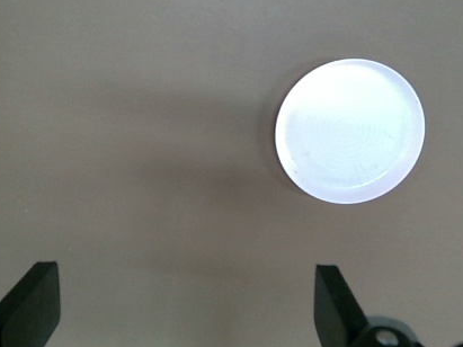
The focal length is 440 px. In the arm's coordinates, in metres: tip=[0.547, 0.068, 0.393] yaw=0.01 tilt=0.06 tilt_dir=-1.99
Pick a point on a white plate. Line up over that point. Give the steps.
White plate: pixel (350, 119)
Spot straight below the gripper: (216, 110)
Error right in the image ≈ 0.169 m
Error up in the image ≈ -0.014 m
Image right, in the arm's axes = (cos(yaw), sin(yaw)) = (cos(0.01), sin(0.01)) = (1.000, 0.010)
Image up, in the arm's axes = (-sin(yaw), cos(yaw)) = (-0.010, 1.000)
Move = error right × image right + error up × image up = 0.169 × (1.000, 0.010) + (-0.014) × (-0.010, 1.000) = (0.169, -0.012) m
New position = tip + move = (0.547, 0.068) + (0.169, -0.012) = (0.716, 0.056) m
Length of the move = √(0.169² + (-0.012)²) = 0.169 m
Lined up to begin with (within 0.02 m)? 0.169 ≥ 0.02, so no
